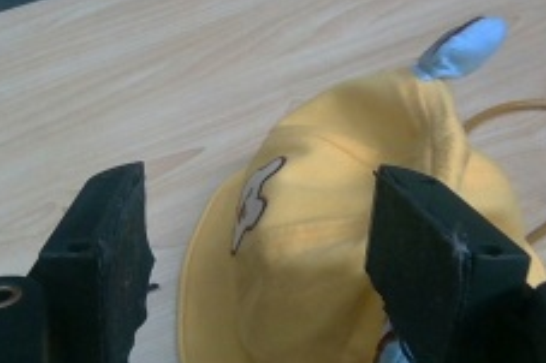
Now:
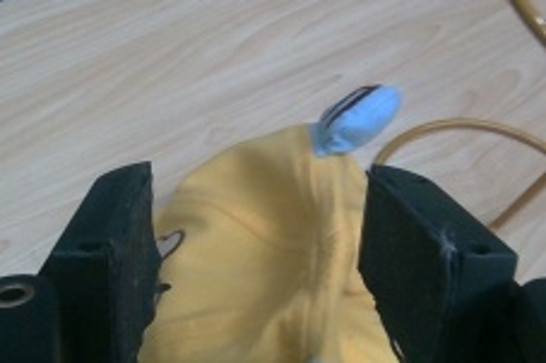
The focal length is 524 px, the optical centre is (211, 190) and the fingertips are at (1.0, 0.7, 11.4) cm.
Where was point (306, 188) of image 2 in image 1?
[415, 106]
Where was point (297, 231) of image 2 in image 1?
[404, 149]
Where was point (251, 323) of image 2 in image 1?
[361, 225]
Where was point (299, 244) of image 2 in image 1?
[407, 157]
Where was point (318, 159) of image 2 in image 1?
[425, 82]
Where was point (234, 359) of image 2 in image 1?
[345, 253]
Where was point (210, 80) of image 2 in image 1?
[290, 57]
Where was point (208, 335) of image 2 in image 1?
[317, 237]
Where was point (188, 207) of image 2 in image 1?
[287, 139]
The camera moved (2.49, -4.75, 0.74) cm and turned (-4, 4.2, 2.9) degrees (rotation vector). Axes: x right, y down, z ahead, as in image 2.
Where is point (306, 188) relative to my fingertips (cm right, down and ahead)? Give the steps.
Match in image 1: (415, 106)
Lens distortion: small
Corrected for the turn = (415, 106) rotated by (4, -4.2, -2.9) degrees = (369, 61)
Parallax in y = 61 - 188 = -127 px
Pixels from centre = 61 - 190 = -129 px
Depth = (focal length * move down - pixels from centre * move ahead) / parallax = (524 * (-4.75) - (-129) * 0.74) / (-127) = (-2489 - (-95.46)) / (-127) = -2393.54 / (-127) = 18.8 cm
Right of the camera = (x - centre x) * depth / focal length = (306 - 211) * 18.8 / 524 = 3.4 cm
Down from the camera = (y - centre y) * depth / focal length = (188 - 190) * 18.8 / 524 = -0.1 cm
From the fingertips = (right, down, depth) - fingertips = (3.4, -0.1, 18.8) - (1.0, 0.7, 11.4) = (2.4, -0.8, 7.4) cm
Between the fingers? no
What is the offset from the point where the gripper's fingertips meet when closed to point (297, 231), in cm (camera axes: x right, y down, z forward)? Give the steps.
Match in image 1: (404, 149)
Lens distortion: small
Corrected for the turn = (404, 149) rotated by (4, -4.2, -2.9) degrees = (360, 105)
Parallax in y = 105 - 231 = -126 px
Pixels from centre = 105 - 190 = -85 px
Depth = (focal length * move down - pixels from centre * move ahead) / parallax = (524 * (-4.75) - (-85) * 0.74) / (-126) = (-2489 - (-62.9)) / (-126) = -2426.1 / (-126) = 19.3 cm
Right of the camera = (x - centre x) * depth / focal length = (297 - 211) * 19.3 / 524 = 3.2 cm
Down from the camera = (y - centre y) * depth / focal length = (231 - 190) * 19.3 / 524 = 1.5 cm
From the fingertips = (right, down, depth) - fingertips = (3.2, 1.5, 19.3) - (1.0, 0.7, 11.4) = (2.2, 0.8, 7.9) cm
Between the fingers? no
